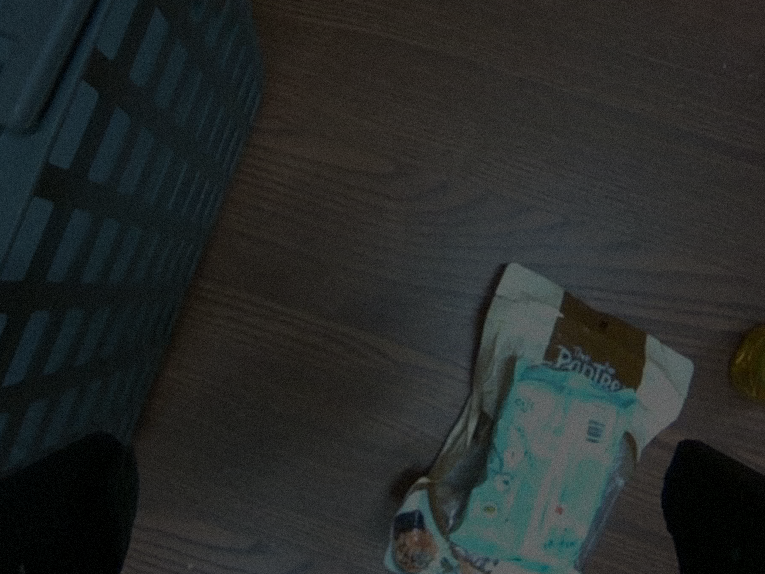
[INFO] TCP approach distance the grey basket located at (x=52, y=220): 8.9 centimetres
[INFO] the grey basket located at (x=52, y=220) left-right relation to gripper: left
